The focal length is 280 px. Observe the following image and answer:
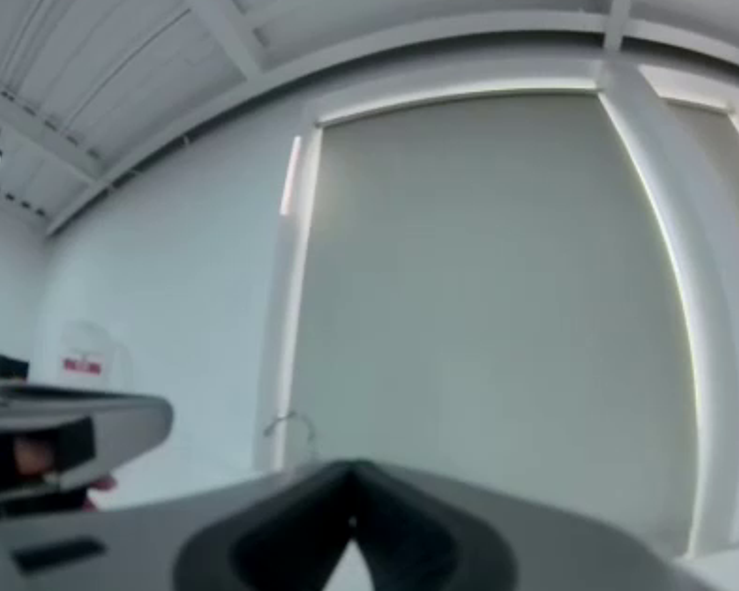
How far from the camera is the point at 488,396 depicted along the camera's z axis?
83.0 centimetres

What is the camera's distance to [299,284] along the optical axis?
3.827ft

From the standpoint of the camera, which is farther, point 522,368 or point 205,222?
point 205,222

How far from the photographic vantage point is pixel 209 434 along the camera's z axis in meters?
0.864

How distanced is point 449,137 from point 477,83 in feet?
1.301

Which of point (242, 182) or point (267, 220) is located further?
point (242, 182)

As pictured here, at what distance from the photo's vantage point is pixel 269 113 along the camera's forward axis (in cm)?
145.5

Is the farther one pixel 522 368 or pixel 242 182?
pixel 242 182

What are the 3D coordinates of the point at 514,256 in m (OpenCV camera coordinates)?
(0.519, -0.147, 0.961)

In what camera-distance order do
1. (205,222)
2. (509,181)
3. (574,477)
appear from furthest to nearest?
1. (205,222)
2. (509,181)
3. (574,477)

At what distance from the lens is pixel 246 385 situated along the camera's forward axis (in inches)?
34.95

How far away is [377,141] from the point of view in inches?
52.64

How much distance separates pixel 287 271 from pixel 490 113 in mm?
1212

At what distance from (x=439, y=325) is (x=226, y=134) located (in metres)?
1.688

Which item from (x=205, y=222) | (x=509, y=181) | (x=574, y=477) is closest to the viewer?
(x=574, y=477)

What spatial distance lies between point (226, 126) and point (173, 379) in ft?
5.129

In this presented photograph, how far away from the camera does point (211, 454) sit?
833 millimetres

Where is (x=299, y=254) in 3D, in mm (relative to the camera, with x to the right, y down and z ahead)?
(-303, -182, 1200)

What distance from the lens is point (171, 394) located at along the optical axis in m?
0.976

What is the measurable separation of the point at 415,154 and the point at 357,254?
554 mm

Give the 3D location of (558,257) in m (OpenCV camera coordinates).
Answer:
(0.668, -0.143, 0.913)

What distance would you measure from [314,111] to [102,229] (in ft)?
6.523

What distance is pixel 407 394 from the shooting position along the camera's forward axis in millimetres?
903
